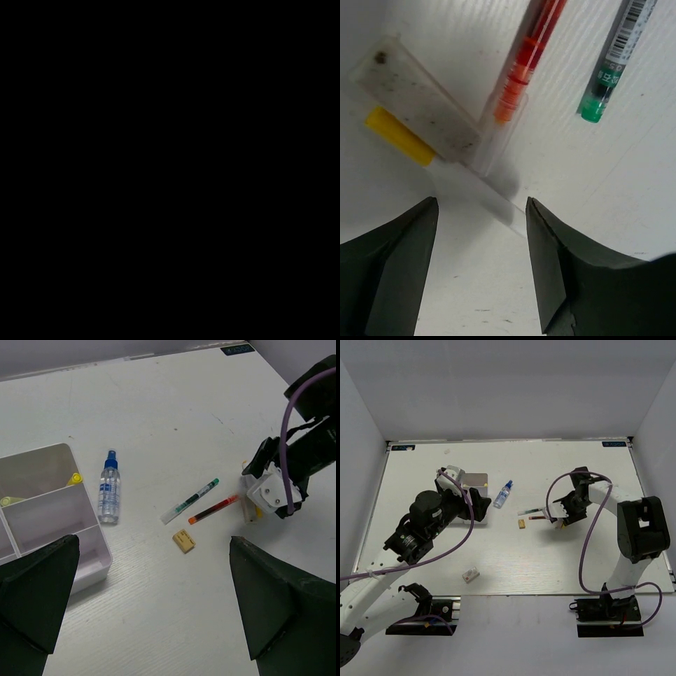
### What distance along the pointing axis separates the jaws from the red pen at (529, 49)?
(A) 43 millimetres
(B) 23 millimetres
B

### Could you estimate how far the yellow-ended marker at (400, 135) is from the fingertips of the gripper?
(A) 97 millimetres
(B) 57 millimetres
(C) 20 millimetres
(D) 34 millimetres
B

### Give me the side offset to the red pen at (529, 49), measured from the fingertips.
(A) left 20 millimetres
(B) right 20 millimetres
B

